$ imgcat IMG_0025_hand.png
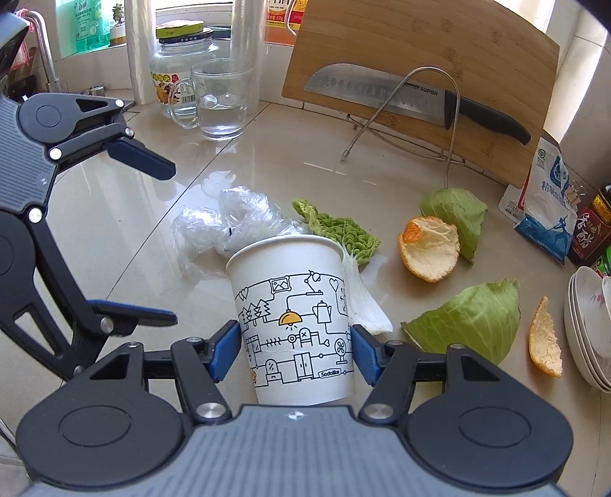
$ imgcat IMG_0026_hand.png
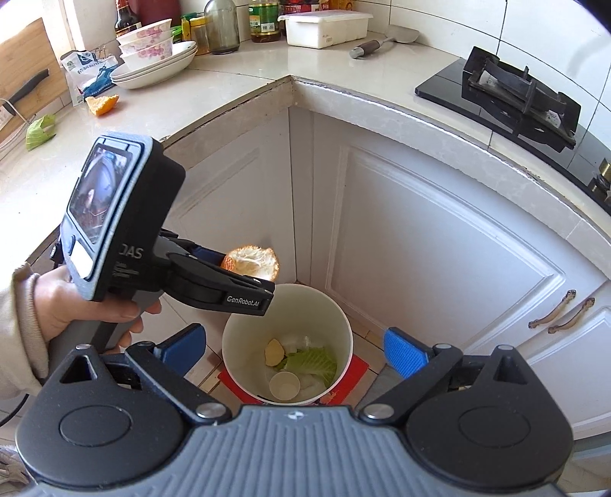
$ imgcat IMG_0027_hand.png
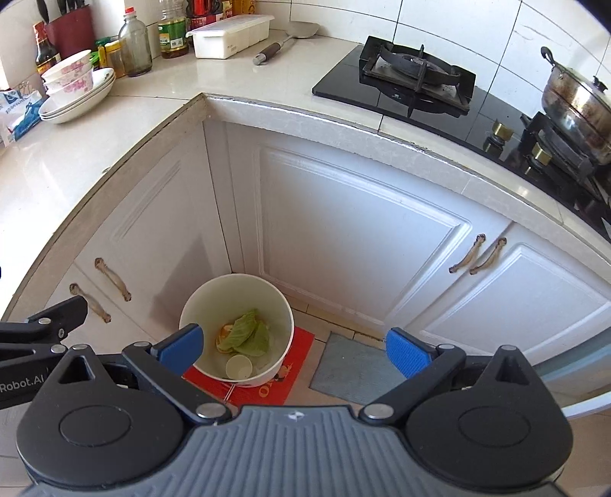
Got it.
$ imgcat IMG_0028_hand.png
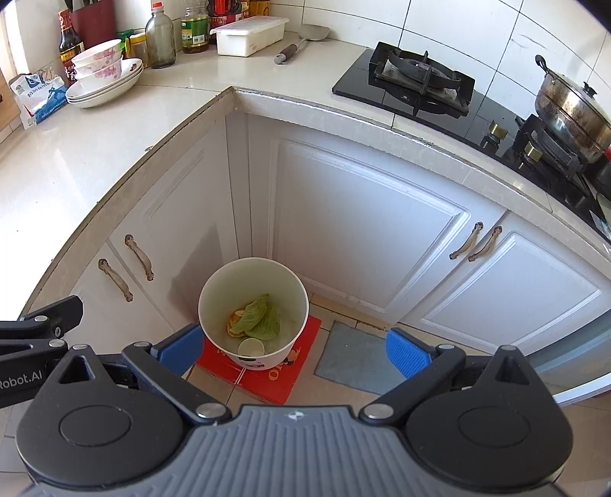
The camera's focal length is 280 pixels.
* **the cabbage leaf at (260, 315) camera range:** 80.4 centimetres.
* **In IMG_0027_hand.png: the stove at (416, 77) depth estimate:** 45.6 centimetres.
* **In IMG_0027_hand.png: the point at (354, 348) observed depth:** 104.3 centimetres.
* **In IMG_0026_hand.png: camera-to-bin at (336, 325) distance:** 57.6 centimetres.
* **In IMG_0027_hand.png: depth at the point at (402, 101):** 41.2 centimetres.
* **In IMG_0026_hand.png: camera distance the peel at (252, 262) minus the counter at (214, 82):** -7.2 centimetres.
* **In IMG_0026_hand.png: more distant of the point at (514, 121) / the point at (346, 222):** The point at (346, 222).
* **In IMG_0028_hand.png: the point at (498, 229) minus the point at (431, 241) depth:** -11.1 centimetres.
